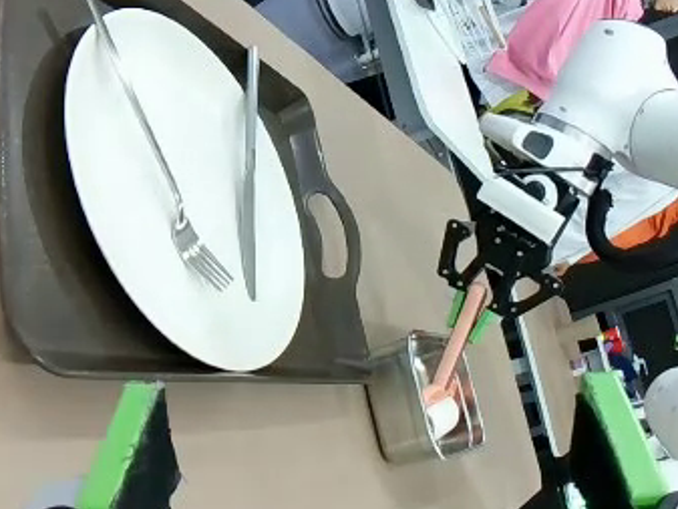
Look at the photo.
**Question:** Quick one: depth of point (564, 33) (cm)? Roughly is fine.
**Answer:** 240cm

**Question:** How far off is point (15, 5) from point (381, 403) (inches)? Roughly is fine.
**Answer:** 18in

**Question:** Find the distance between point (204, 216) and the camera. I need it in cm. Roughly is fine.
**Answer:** 49cm

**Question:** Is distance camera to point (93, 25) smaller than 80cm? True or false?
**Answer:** True

